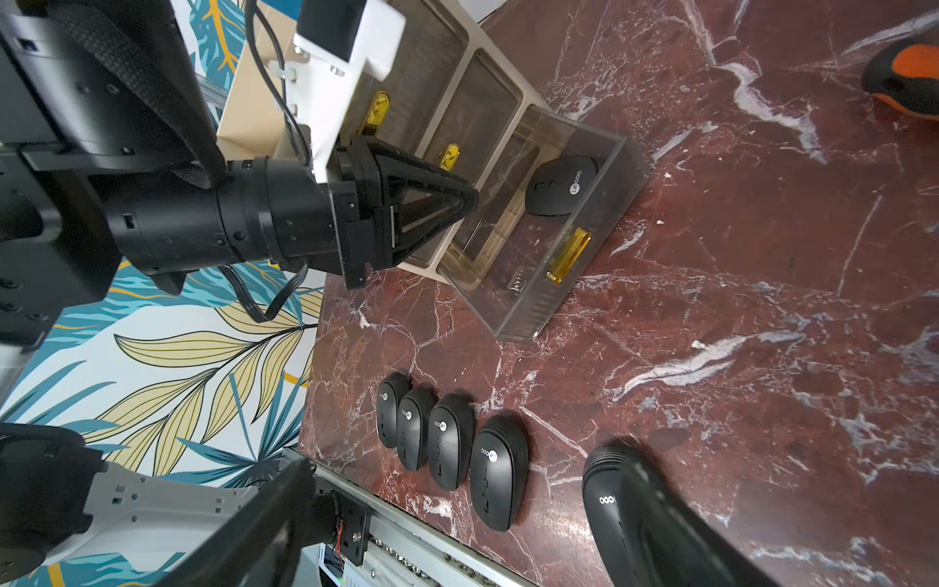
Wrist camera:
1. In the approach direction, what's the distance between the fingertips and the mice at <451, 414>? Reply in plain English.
The mice at <451, 414> lies ahead of the gripper tips, along the gripper axis, by 21.6 centimeters.
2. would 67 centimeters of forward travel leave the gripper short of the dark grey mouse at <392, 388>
no
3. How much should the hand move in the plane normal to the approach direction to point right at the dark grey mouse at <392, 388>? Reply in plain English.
The in-plane displacement from the gripper axis to the dark grey mouse at <392, 388> amounts to 10.0 centimeters to the left and 24.1 centimeters down.
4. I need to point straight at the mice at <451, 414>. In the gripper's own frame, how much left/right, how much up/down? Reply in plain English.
The sideways and vertical offset from the gripper's axis to the mice at <451, 414> is 1.3 centimeters to the left and 20.1 centimeters down.
